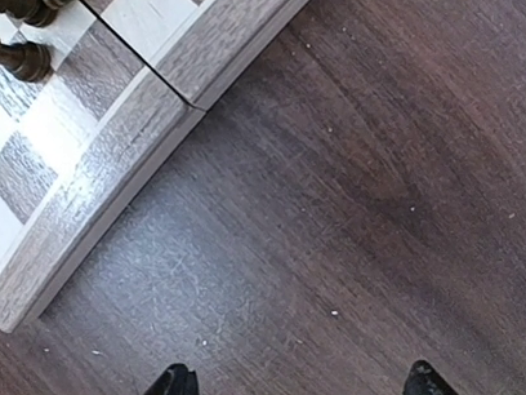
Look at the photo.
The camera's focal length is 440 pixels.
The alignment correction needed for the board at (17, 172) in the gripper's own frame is 11.9 cm left and 1.4 cm up.
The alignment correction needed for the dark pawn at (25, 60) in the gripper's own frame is 10.6 cm left and 6.1 cm up.
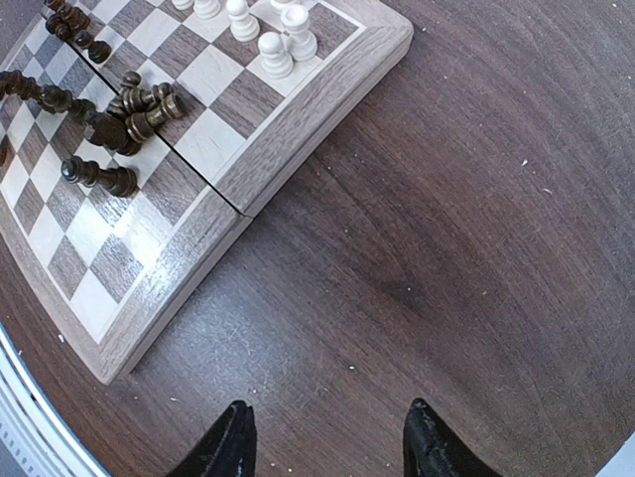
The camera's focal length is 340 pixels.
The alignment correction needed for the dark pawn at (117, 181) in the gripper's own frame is 10.9 cm left and 5.2 cm up.
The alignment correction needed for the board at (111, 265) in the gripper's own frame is 12.2 cm left and 0.5 cm up.
